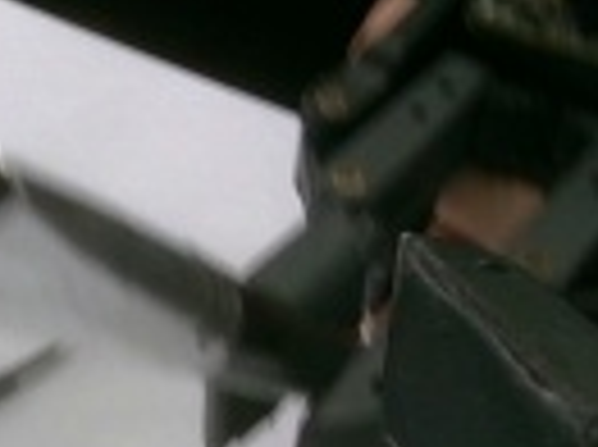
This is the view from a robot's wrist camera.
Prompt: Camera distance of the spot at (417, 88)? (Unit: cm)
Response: 20.0 cm

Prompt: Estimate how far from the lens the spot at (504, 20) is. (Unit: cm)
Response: 20.3 cm

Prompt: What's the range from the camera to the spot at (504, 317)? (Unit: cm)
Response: 8.9 cm

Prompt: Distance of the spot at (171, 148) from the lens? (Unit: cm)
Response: 44.4 cm

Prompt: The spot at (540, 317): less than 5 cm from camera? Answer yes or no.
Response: No

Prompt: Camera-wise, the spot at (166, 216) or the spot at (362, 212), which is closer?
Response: The spot at (362, 212)

